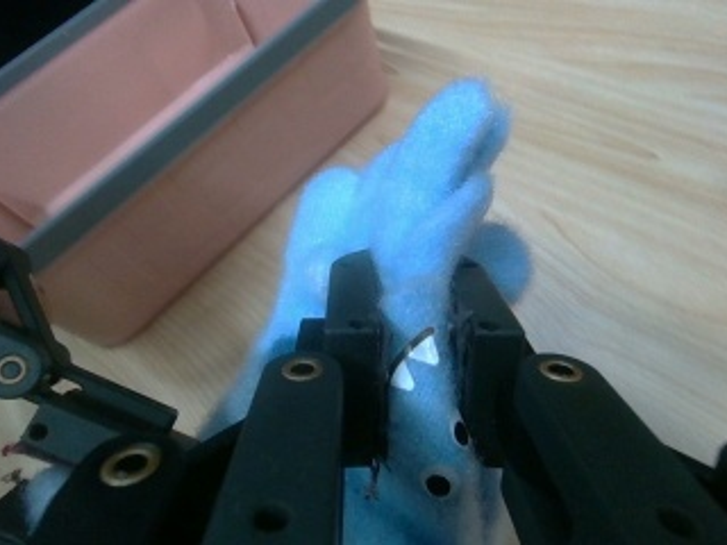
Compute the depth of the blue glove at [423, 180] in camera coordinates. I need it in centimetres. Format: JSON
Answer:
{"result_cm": 8.0}
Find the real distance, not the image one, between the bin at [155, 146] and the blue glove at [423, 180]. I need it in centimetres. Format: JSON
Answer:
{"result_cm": 18.1}
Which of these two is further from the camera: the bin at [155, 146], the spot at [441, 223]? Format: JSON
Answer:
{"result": "bin at [155, 146]"}
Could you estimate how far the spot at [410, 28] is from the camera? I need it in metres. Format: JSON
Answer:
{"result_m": 0.370}
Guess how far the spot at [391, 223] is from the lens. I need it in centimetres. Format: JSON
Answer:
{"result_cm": 8.3}
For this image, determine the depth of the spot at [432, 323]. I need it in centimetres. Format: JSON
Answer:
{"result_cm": 8.0}
